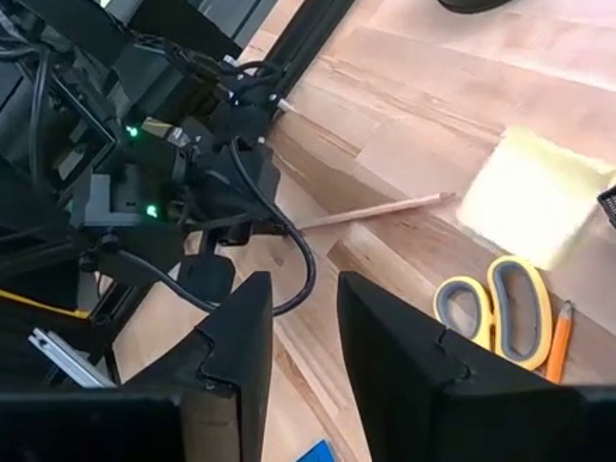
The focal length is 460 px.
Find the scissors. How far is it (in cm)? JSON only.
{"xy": [491, 302], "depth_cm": 29.9}
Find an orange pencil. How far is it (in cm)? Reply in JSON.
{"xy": [563, 323], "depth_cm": 26.5}
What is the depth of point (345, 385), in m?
0.355
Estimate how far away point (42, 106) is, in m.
0.294
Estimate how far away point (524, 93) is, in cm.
34.6
